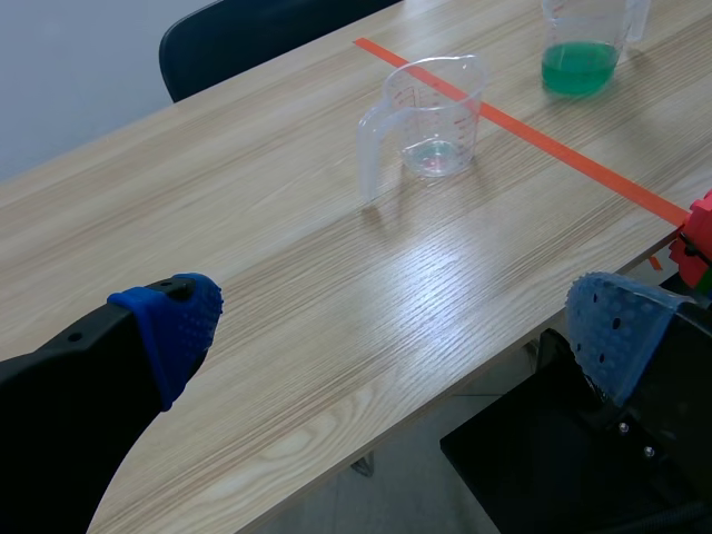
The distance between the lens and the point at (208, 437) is 0.313 meters.
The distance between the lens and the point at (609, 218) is 0.368 meters.
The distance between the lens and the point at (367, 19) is 0.711 meters.
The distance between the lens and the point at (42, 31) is 0.746 meters.
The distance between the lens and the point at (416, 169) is 0.440 meters.
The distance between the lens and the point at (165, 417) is 0.329 meters.
